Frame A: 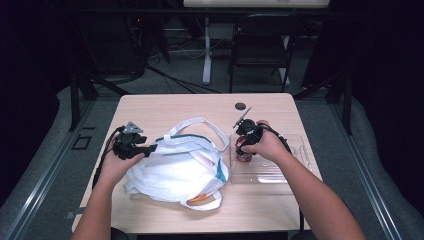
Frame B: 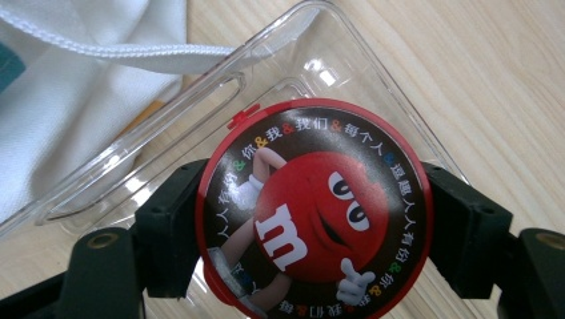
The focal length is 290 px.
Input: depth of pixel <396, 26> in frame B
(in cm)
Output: 17.6 centimeters
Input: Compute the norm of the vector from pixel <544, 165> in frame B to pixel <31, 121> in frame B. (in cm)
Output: 27.0 centimeters
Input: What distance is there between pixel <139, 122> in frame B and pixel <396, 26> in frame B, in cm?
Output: 15.7 centimeters
